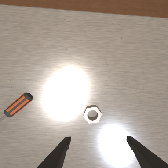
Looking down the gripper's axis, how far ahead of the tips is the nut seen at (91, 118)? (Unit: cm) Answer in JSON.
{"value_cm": 9.7}

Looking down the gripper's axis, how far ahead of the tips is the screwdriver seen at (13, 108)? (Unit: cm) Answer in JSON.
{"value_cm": 8.7}

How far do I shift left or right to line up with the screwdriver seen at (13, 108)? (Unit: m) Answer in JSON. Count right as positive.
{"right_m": -0.152}

